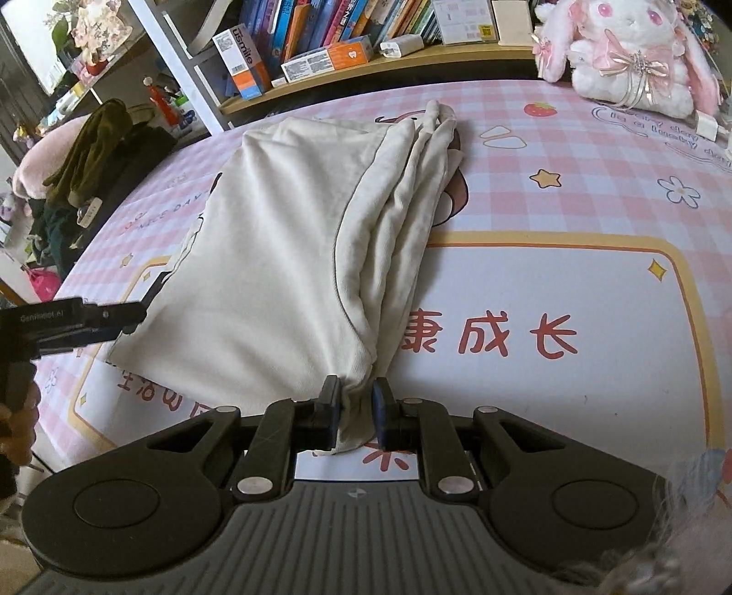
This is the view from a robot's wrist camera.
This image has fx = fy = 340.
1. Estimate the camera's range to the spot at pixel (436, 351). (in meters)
0.172
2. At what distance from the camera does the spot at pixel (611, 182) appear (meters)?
0.196
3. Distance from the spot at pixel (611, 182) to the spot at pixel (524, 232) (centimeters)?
10.1
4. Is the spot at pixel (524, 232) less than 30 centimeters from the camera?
yes
